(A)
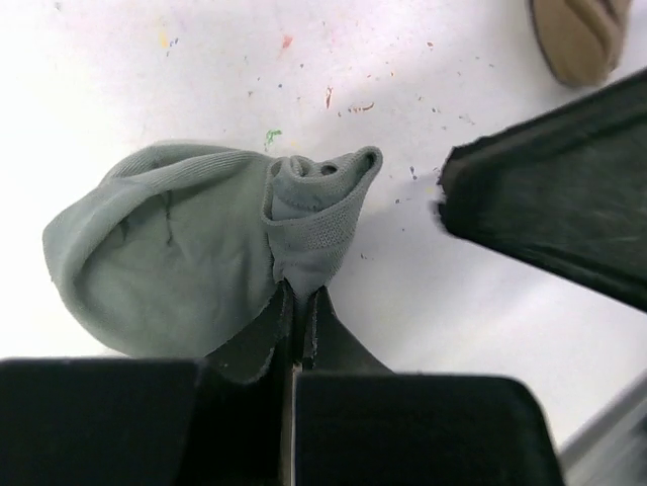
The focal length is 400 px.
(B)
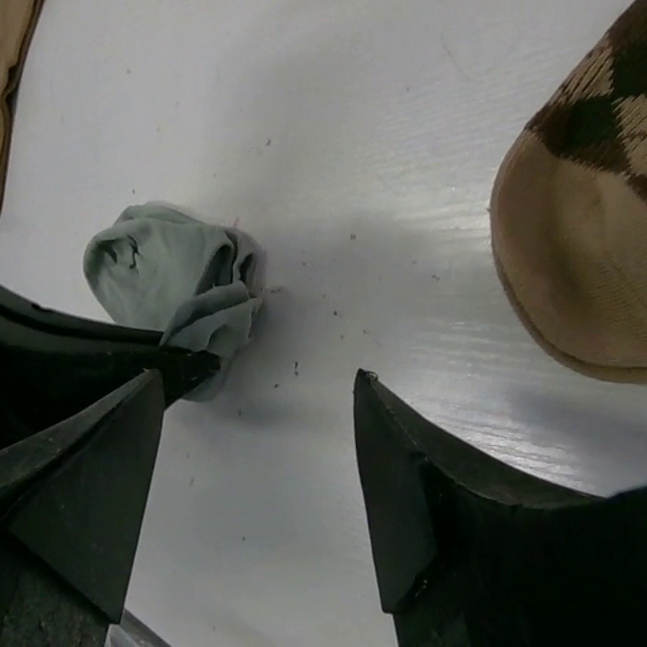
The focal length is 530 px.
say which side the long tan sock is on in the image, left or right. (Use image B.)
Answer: Right.
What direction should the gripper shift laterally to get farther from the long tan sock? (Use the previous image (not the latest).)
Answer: Left.
